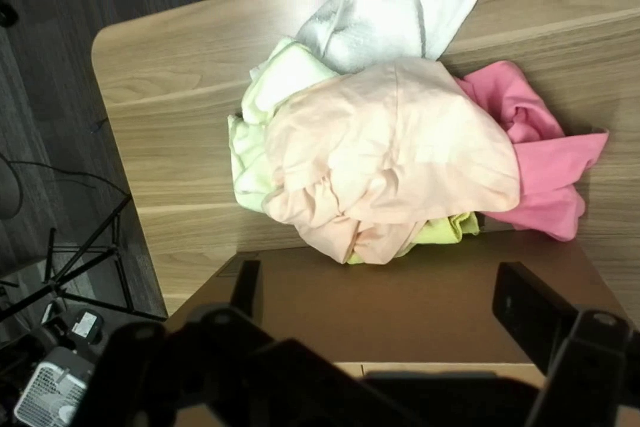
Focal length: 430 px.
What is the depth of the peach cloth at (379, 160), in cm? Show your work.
Actual span ≈ 27.1 cm
Opposite edges: (264, 211), (488, 114)
Apparent span = √((488 - 264)² + (211 - 114)²) = 244 px
Depth = focal length · actual span / apparent span = 430 · 27.1 / 244 = 47.8 cm
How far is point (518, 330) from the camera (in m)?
0.144
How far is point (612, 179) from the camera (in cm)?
50.0
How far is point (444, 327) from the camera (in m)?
0.390
